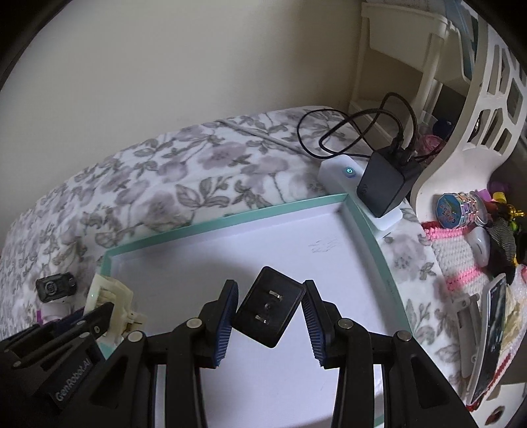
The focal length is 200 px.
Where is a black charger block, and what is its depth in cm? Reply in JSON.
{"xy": [267, 308], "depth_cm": 9.8}
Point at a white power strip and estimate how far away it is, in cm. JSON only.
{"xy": [339, 173], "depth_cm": 23.0}
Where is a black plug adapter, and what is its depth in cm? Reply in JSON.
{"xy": [388, 178], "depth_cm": 15.4}
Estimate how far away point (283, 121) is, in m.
0.34
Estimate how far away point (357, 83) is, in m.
0.35
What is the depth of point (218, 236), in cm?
21.5
